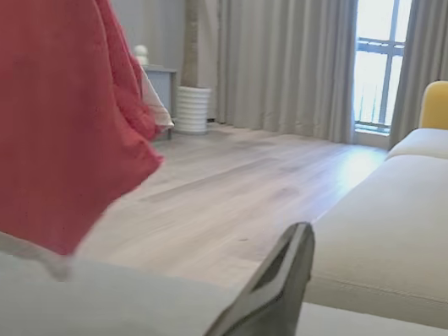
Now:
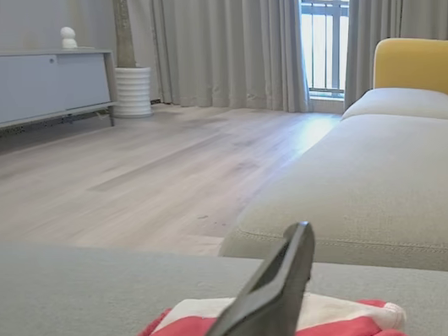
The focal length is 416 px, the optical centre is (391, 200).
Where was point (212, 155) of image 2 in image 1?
[258, 178]
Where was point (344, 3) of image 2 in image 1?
[399, 44]
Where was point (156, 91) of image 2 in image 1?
[213, 111]
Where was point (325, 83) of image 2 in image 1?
[372, 117]
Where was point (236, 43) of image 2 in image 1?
[292, 73]
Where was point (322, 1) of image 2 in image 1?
[378, 40]
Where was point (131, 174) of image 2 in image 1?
[180, 189]
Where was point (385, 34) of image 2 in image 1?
[435, 76]
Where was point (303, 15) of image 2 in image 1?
[359, 52]
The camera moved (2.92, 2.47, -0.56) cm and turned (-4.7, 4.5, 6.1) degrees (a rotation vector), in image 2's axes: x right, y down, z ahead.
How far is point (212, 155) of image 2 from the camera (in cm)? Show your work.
Match in image 1: (258, 178)
Lens distortion: small
With the camera's turn undone = (258, 178) rotated by (4.7, -4.5, -6.1) degrees = (217, 159)
Shift in x = 217 - 212 = 5 px, too small to triangulate
Depth ≈ 226.0 cm
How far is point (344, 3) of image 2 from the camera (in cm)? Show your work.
Match in image 1: (399, 44)
Lens distortion: small
With the camera's turn undone = (399, 44) rotated by (4.7, -4.5, -6.1) degrees = (347, 5)
Shift in x = 347 - 344 = 3 px, too small to triangulate
Depth ≈ 361.6 cm
